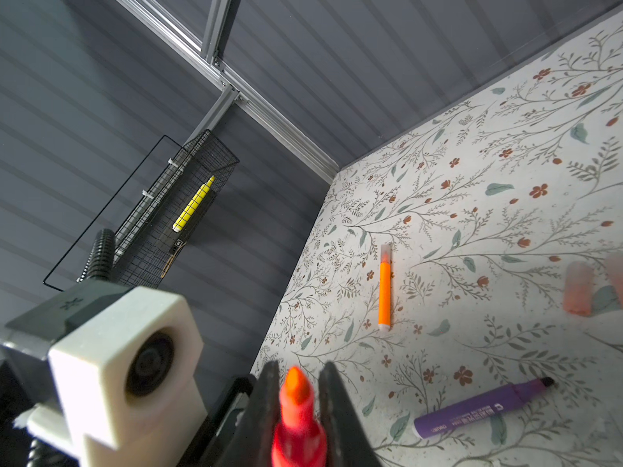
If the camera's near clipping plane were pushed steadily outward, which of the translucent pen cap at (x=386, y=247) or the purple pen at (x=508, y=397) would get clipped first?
The purple pen.

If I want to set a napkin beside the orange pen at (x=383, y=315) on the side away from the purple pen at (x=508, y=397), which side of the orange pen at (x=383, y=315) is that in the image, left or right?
Left.

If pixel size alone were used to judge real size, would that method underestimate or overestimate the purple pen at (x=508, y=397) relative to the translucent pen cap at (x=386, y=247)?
Overestimate.

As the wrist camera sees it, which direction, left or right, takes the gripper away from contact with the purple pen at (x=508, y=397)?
Left.

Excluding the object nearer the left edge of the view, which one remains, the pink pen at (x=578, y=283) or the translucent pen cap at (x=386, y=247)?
The pink pen.

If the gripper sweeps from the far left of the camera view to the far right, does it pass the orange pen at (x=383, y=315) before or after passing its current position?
After.

